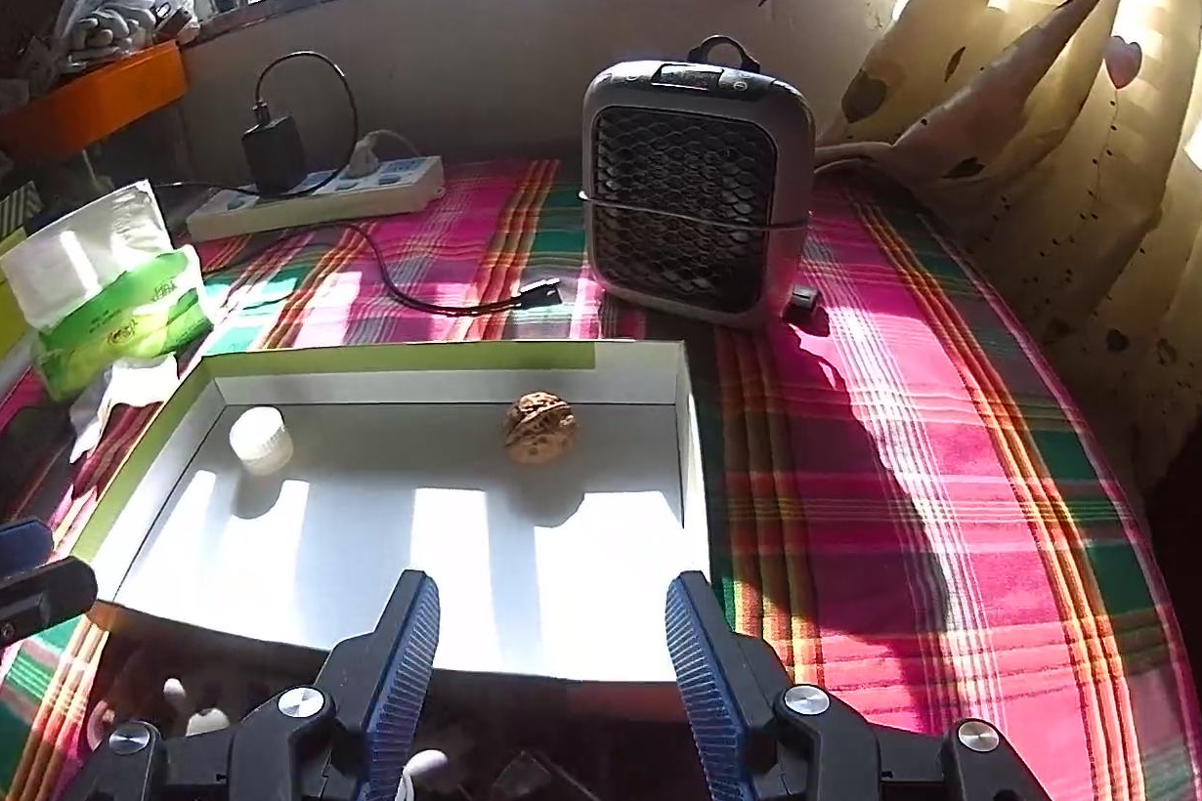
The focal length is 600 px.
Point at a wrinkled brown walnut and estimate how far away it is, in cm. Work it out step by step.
Location: (539, 425)
Edges: (504, 429), (576, 429)
Size in the image = 576 - 504 = 72 px
Actual size ≈ 2.8 cm
Depth = focal length · actual size / size in the image = 600 · 2.8 / 72 = 23.3 cm
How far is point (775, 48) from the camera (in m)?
0.464
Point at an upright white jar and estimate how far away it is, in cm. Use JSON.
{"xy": [261, 440], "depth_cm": 25.0}
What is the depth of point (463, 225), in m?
0.435
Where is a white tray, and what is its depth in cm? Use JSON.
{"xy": [396, 361], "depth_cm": 26.7}
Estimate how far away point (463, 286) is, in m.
0.366
